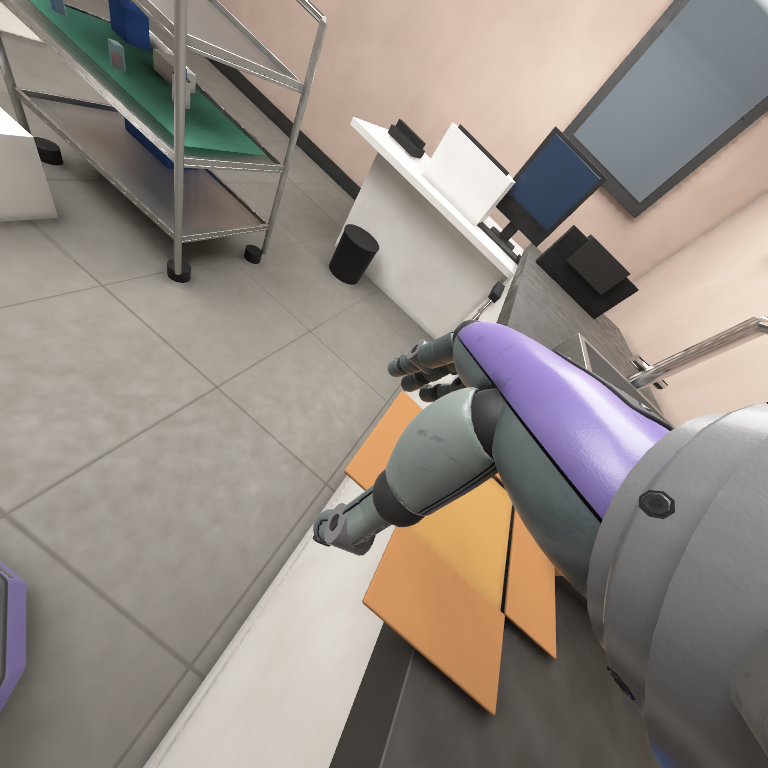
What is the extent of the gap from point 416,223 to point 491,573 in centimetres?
202.5

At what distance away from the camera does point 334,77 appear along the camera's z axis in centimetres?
243.7

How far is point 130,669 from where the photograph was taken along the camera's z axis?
661mm

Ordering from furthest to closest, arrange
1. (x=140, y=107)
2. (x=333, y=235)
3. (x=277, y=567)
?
(x=333, y=235)
(x=140, y=107)
(x=277, y=567)

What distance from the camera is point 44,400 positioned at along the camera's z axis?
32.67 inches

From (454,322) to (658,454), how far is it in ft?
7.10

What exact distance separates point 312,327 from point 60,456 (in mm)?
1092

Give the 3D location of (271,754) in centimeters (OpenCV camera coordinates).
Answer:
(-13.0, 42.9, 31.7)

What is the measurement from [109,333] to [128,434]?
0.42m

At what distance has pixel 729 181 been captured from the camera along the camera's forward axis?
5.939 feet

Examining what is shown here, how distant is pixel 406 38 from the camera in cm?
211.5

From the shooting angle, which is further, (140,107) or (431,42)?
(431,42)

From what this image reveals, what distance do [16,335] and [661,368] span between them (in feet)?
6.36

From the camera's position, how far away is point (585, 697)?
0.27 meters

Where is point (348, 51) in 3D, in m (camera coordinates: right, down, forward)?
(-0.298, -2.793, 2.303)

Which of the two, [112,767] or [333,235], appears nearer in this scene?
[112,767]

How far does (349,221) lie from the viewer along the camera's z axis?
204.3cm

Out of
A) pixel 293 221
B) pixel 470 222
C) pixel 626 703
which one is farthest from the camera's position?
pixel 293 221

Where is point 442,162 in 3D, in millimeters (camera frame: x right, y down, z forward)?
(347, -1313, 1625)

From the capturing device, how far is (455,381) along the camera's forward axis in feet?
0.60

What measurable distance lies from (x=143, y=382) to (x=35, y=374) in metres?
0.26

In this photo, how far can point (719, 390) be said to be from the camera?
1.10m

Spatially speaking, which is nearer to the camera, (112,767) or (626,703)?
(626,703)
